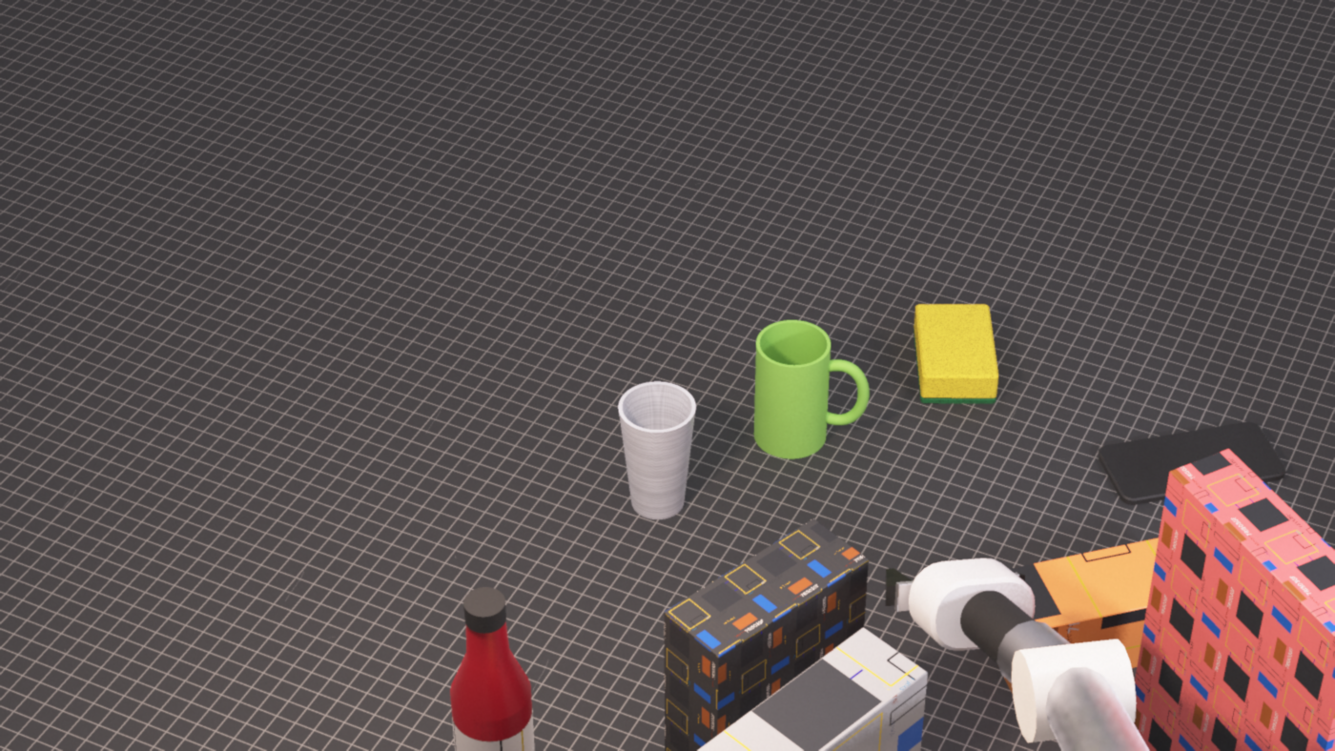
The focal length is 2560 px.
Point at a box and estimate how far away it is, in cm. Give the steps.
Pixel: (758, 631)
Edge pixels: (665, 692), (856, 551)
Span in pixels = sqrt((856 - 665)^2 + (692 - 551)^2) = 237 px
Actual span ≈ 17.8 cm
Depth = focal length * actual span / span in pixels = 2560 * 17.8 / 237 = 192.3 cm
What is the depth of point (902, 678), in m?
1.691
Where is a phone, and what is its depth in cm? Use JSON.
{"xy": [1163, 454], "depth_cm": 229.0}
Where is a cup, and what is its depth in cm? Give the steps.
Pixel: (657, 446)
Edge pixels: (657, 382), (657, 518)
Span in pixels = 518 - 382 = 136 px
Actual span ≈ 12.0 cm
Depth = focal length * actual span / span in pixels = 2560 * 12.0 / 136 = 225.9 cm
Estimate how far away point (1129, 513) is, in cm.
224.3
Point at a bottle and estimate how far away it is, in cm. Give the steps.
Pixel: (490, 682)
Edge pixels: (458, 671), (522, 668)
Span in pixels = sqrt((522 - 458)^2 + (671 - 668)^2) = 64 px
Actual span ≈ 4.7 cm
Depth = focal length * actual span / span in pixels = 2560 * 4.7 / 64 = 188.0 cm
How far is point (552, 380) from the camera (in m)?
2.382
